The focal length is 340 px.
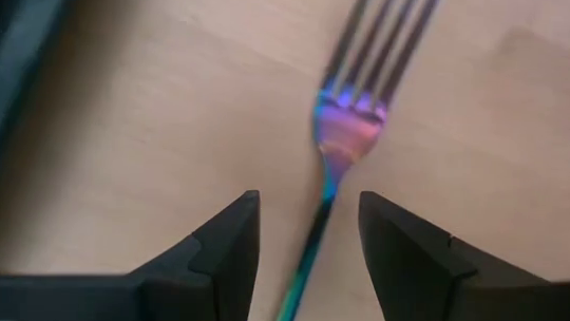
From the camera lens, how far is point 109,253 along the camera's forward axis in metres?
0.109

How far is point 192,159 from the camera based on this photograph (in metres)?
0.112

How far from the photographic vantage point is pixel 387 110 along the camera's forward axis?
11.9 cm

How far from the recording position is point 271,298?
4.52 inches

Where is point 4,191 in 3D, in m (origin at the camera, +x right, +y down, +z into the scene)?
(-0.085, 0.009, 0.101)

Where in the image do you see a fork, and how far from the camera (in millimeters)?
[357,114], 118 millimeters

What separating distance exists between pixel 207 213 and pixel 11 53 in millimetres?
72

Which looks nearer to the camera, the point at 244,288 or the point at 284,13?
the point at 244,288

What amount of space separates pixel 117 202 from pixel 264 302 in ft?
0.193

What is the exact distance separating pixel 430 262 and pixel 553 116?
9.9 centimetres

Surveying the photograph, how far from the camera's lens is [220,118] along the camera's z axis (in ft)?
0.372

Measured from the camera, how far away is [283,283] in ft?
0.379

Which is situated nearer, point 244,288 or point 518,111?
point 244,288

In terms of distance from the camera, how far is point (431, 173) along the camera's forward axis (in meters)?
0.121

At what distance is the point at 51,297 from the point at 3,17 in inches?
3.83

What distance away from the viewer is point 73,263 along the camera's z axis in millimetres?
108

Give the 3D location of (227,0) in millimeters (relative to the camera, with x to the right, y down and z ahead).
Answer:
(-20, -54, 113)

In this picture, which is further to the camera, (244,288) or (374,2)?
(374,2)
